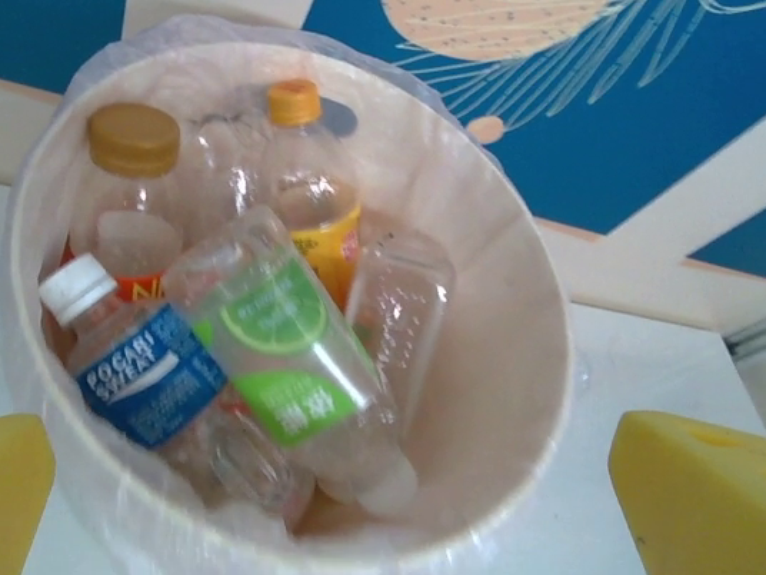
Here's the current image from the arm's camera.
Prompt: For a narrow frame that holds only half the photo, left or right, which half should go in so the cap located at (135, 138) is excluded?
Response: Right.

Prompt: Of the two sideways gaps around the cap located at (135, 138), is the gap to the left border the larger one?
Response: No.

